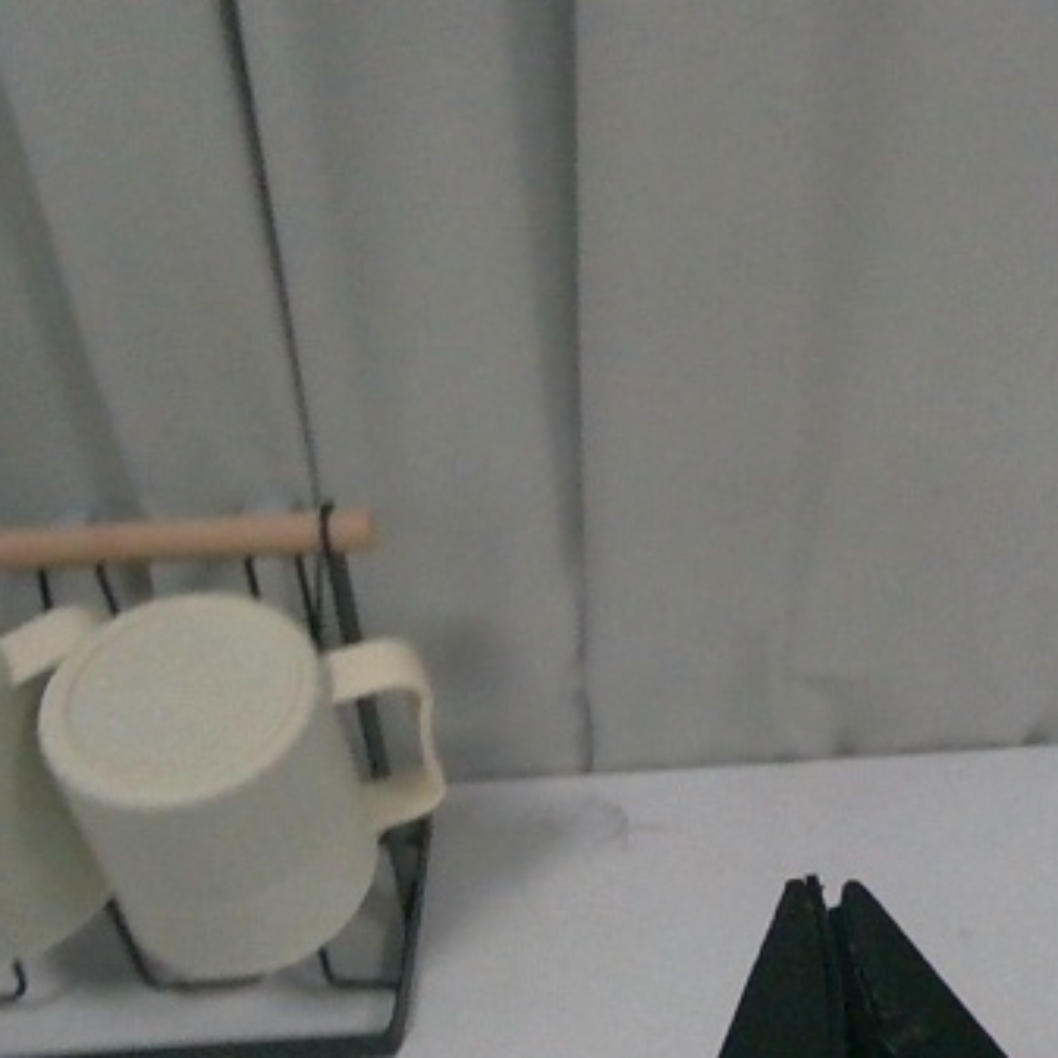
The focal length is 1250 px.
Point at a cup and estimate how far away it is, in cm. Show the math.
Pixel: (227, 814)
Opposite edges: (91, 848), (426, 676)
Apparent size = √((426 − 91)² + (848 − 676)²) = 377 px
True size ≈ 10.3 cm
Depth = focal length × true size / apparent size = 1250 × 10.3 / 377 = 34.2 cm
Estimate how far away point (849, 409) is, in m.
0.451
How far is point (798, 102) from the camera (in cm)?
38.5
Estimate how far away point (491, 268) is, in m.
0.414
